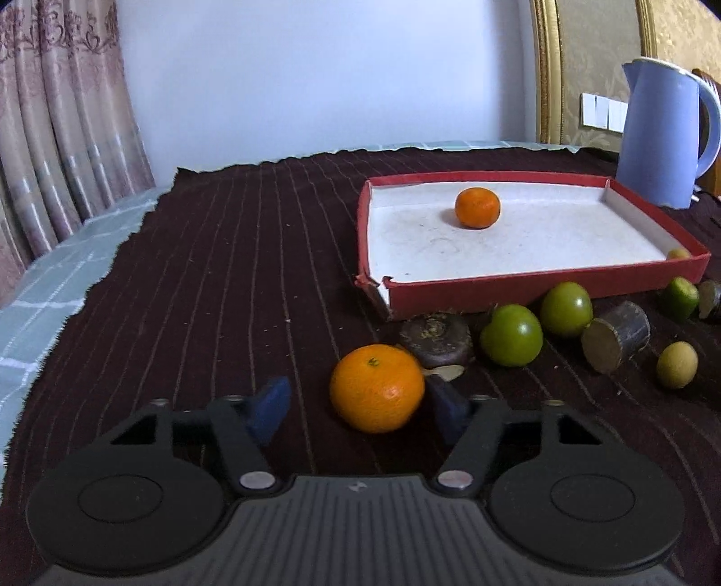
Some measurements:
The spot at (362, 276) is less than 0.44 m from camera, true?
[A] Yes
[B] No
[A] Yes
the spot at (98, 185) or the spot at (385, 395) nearer to camera
[A] the spot at (385, 395)
[B] the spot at (98, 185)
[A] the spot at (385, 395)
Could you work out the distance between the spot at (381, 73) and the spot at (362, 276)?
[A] 0.81 m
[B] 0.49 m
[C] 0.29 m
[A] 0.81 m
how much behind the spot at (500, 373) is the spot at (120, 185)
[A] 4.50 m
[B] 0.72 m
[C] 2.44 m
[D] 1.32 m
[B] 0.72 m
In this picture, how far from the camera is the spot at (529, 386)?
[A] 0.16 m
[B] 0.09 m
[A] 0.16 m
Depth estimate for the spot at (381, 73), please.
[A] 0.39 m
[B] 0.75 m
[C] 0.11 m
[D] 0.21 m
[B] 0.75 m
